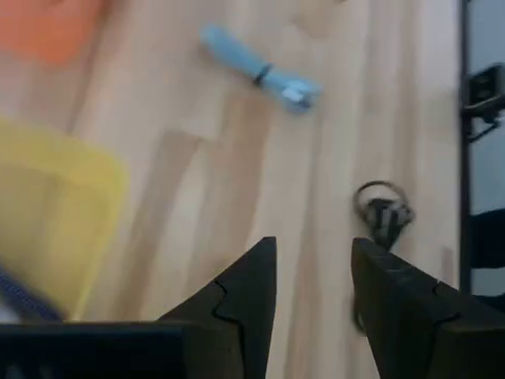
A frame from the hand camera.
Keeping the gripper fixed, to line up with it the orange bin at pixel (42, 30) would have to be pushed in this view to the right.
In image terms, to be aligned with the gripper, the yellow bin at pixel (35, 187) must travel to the right.
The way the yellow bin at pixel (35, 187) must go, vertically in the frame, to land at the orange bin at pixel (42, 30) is up.
